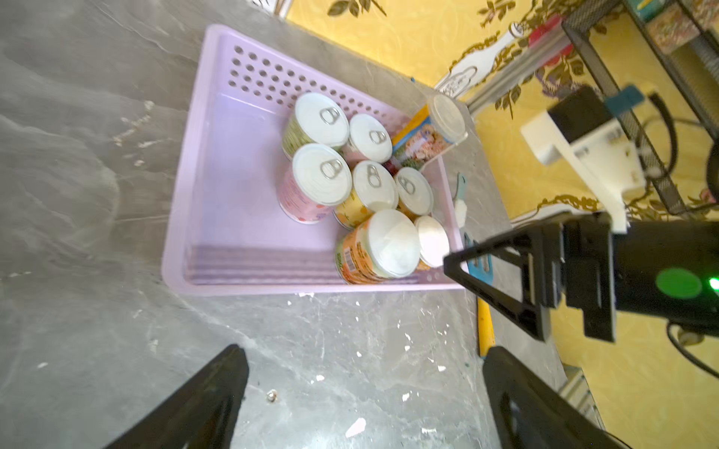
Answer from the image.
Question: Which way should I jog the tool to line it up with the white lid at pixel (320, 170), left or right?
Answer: Left.

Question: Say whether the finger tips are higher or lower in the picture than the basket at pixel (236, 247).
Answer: Lower.

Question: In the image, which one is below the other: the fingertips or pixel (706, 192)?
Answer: The fingertips.

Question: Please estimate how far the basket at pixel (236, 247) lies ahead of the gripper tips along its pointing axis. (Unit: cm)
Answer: 16.7 centimeters.

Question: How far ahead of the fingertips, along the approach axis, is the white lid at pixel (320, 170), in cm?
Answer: 22.5 centimeters.

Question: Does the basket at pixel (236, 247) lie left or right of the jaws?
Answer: Left.

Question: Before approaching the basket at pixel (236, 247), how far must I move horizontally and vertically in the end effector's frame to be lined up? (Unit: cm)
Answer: Left: 13.5 centimeters and down: 6.1 centimeters.

